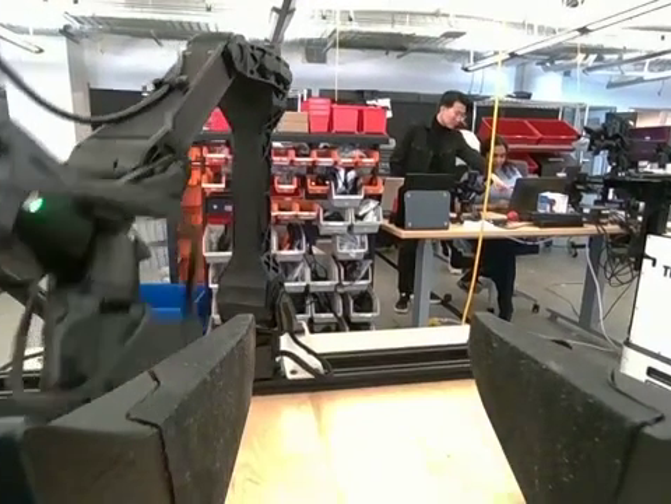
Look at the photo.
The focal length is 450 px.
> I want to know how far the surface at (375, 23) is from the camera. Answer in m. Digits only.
4.643
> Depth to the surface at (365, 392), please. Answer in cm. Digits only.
59.4
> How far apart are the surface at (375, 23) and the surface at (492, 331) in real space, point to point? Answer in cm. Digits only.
513.9
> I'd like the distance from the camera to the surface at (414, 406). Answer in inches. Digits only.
22.2
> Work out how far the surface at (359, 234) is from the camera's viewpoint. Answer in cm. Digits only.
223.6
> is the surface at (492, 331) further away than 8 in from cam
no
